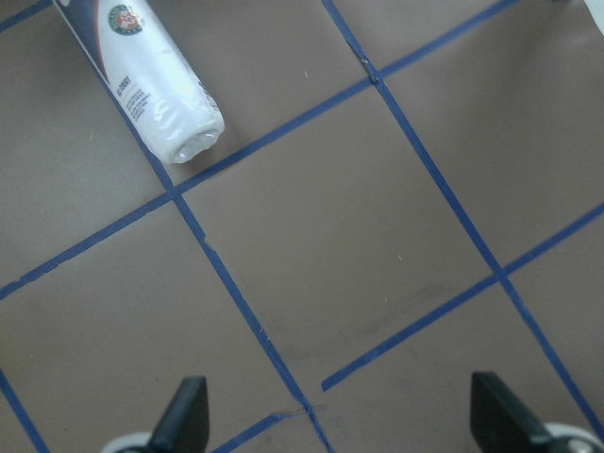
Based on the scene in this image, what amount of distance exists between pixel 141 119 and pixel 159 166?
0.069 metres

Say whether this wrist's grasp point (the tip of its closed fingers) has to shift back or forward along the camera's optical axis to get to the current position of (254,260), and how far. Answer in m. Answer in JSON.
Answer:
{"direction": "forward", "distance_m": 0.284}

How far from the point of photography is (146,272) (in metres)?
0.440

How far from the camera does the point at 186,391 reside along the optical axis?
0.134 meters

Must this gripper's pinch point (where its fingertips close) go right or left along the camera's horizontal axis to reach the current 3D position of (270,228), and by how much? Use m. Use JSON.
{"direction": "left", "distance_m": 0.046}

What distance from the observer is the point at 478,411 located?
0.140 metres

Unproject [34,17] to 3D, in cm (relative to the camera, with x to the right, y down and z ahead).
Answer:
(-28.2, -21.9, 45.6)

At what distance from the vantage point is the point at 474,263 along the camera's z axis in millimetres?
452

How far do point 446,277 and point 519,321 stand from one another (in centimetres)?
8.7

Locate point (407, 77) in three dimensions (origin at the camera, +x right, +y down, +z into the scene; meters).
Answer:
(0.108, -0.156, 0.461)

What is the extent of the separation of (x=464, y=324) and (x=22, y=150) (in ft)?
1.596

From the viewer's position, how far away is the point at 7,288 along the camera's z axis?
43.5 cm

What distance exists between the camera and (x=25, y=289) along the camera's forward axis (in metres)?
0.436

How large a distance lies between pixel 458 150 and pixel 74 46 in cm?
41.4

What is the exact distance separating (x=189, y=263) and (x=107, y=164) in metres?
0.132

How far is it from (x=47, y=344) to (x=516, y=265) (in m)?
0.480

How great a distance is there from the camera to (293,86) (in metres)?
0.456

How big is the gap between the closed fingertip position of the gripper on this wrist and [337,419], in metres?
0.309

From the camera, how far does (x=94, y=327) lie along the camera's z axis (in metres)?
0.435

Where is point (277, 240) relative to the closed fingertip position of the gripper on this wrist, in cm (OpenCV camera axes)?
(-3.8, -4.4, 28.6)

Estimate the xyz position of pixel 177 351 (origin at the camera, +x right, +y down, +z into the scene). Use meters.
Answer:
(-0.125, 0.124, 0.436)

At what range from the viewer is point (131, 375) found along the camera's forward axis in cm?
43.3
